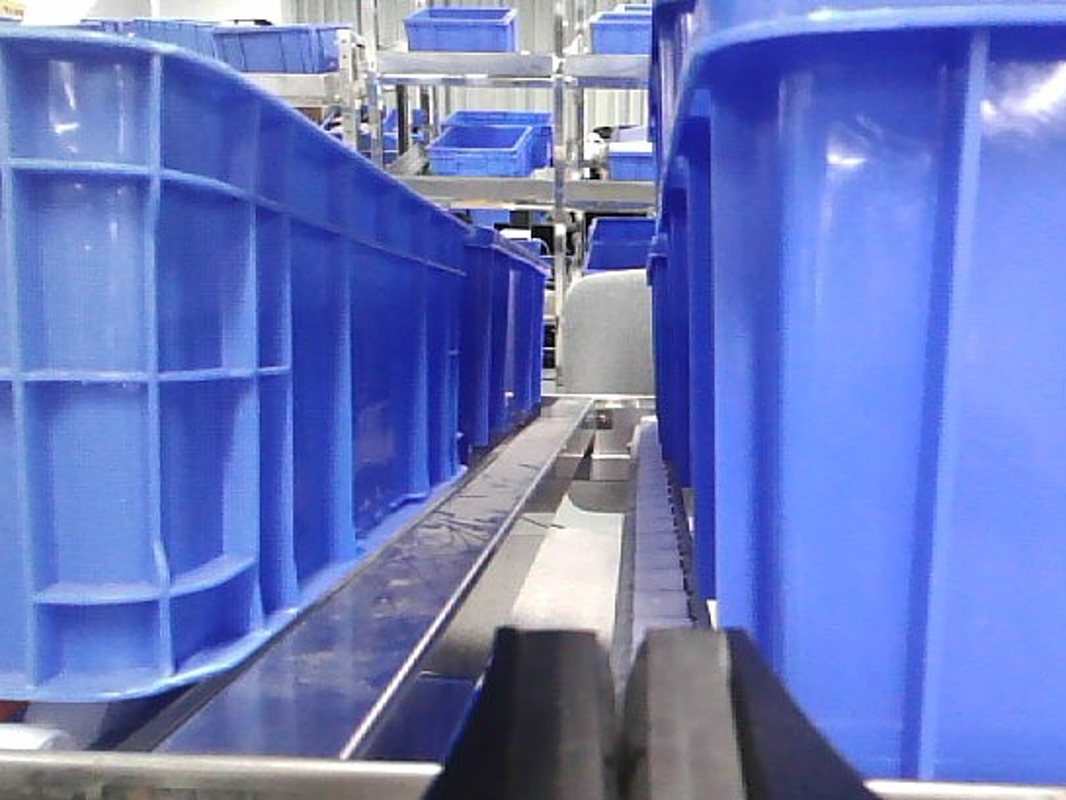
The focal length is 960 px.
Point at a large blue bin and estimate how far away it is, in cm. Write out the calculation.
Pixel: (227, 350)
Endpoints: (232, 73), (232, 666)
Apparent span = 666 - 73 = 593 px
Physical span ~ 15.6 cm
Depth = focal length * physical span / apparent span = 960 * 15.6 / 593 = 25.3 cm
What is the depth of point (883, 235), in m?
0.190
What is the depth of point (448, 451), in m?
0.582
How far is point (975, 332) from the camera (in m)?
0.189
